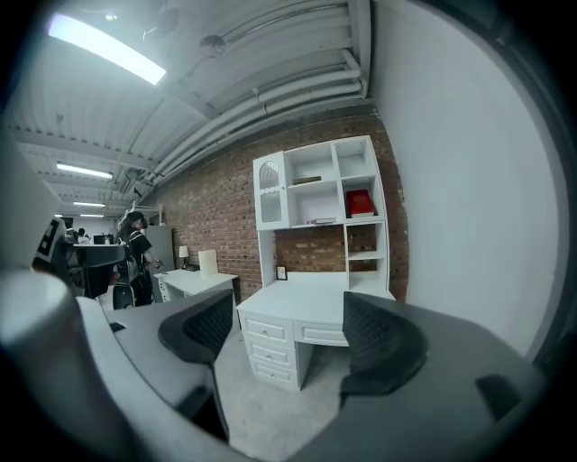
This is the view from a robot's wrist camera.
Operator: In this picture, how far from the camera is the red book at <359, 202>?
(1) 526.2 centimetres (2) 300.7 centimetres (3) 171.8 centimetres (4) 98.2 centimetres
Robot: 4
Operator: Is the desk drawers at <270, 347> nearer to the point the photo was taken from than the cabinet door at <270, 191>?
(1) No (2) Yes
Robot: 2
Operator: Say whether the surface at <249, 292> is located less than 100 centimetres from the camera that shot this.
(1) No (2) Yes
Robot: 1
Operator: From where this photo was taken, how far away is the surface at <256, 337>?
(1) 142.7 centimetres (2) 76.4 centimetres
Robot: 2
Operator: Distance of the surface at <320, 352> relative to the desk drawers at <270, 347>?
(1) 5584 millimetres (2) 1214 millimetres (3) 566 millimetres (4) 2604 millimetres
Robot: 3
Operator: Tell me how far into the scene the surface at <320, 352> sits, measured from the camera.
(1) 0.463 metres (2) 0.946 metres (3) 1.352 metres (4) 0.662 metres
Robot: 2
